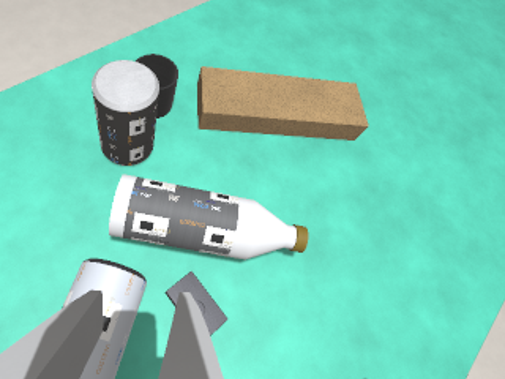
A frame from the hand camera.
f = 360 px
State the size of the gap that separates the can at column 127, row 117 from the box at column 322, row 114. approx. 6 cm
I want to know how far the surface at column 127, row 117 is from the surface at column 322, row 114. approx. 28 cm
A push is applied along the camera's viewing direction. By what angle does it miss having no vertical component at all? approx. 60 degrees
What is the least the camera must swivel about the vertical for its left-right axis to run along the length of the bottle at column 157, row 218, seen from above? approx. 4 degrees
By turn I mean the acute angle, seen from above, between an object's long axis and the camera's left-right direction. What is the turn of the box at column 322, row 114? approx. 5 degrees
